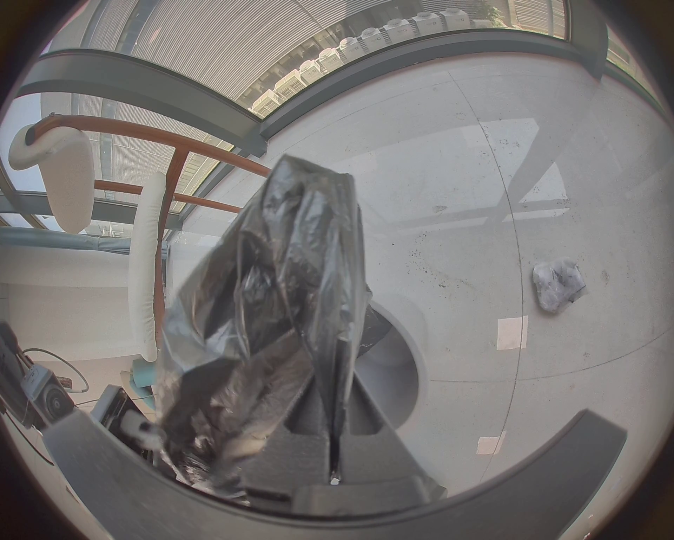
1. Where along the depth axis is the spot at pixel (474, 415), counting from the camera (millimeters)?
288mm.
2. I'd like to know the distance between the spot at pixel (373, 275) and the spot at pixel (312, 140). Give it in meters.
0.491m.
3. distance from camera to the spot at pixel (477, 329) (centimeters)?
30.8cm.
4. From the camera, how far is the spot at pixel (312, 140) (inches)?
21.0in.
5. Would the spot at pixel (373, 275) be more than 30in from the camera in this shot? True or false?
False.
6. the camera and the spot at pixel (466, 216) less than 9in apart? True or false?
False.
